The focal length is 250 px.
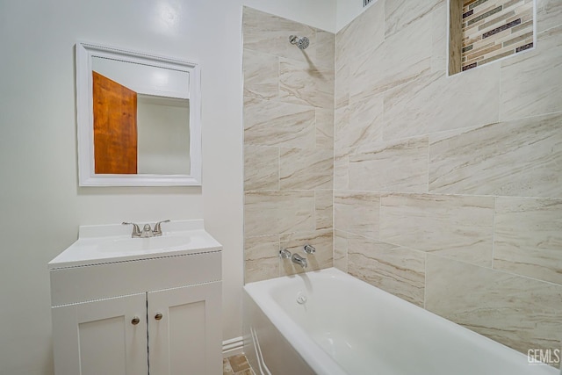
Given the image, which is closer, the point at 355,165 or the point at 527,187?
the point at 527,187

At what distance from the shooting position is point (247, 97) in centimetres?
175

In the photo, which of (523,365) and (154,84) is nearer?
(523,365)

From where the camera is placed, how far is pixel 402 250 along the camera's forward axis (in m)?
1.52

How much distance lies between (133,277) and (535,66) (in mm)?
1895

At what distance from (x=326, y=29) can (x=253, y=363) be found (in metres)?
2.45

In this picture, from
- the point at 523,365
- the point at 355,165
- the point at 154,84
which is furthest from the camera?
the point at 355,165

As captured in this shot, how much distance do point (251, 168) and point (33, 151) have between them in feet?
3.84

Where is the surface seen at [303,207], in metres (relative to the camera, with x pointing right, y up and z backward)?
(0.17, -0.16, -1.96)

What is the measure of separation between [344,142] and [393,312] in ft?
3.89

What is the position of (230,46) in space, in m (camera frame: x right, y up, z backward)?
(-0.34, 0.95, -1.71)

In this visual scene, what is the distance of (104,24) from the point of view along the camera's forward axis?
56.0 inches

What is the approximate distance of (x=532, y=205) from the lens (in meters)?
1.00

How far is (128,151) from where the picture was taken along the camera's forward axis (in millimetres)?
1495

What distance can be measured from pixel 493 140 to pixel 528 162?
0.15 meters

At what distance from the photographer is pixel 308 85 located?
6.37 feet

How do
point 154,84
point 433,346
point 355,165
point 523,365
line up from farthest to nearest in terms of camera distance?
1. point 355,165
2. point 154,84
3. point 433,346
4. point 523,365

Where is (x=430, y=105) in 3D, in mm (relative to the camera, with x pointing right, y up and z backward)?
(798, 435, -1354)

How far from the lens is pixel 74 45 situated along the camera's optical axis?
1368 mm

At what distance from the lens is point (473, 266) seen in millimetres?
1191

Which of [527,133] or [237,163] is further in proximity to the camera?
[237,163]

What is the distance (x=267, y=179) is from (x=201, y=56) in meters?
0.91

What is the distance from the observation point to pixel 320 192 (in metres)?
2.02
